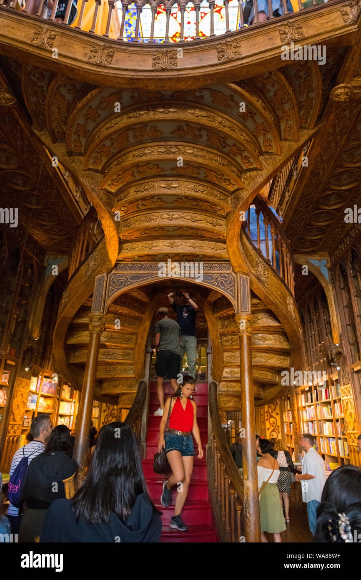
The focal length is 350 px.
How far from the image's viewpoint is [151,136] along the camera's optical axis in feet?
12.0

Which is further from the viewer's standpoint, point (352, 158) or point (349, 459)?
point (349, 459)

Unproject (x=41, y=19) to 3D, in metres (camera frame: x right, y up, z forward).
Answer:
(-1.18, 2.30, 3.02)

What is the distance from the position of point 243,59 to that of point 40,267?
6044mm

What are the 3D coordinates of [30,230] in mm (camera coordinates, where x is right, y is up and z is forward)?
(-2949, 1169, 6980)

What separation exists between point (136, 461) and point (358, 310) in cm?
561

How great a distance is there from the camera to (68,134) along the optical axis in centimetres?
348

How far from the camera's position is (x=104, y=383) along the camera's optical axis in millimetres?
6020

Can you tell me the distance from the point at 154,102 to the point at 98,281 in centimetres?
219

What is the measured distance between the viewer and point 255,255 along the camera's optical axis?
440 cm

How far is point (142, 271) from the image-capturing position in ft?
15.1

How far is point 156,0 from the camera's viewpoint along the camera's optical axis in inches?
135

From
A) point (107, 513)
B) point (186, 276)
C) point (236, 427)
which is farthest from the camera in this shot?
point (236, 427)

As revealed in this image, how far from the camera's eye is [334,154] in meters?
4.76

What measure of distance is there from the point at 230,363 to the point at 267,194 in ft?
15.8

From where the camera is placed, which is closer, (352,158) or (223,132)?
(223,132)

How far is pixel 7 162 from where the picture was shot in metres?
5.18

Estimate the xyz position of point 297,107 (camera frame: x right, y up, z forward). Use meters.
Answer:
(1.11, 1.72, 3.35)

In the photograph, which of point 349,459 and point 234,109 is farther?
point 349,459

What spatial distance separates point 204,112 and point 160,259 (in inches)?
73.1

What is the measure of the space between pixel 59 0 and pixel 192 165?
7.12 feet

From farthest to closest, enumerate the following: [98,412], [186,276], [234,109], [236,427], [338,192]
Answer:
[98,412], [236,427], [338,192], [186,276], [234,109]

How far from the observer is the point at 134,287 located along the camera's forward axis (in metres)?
4.54
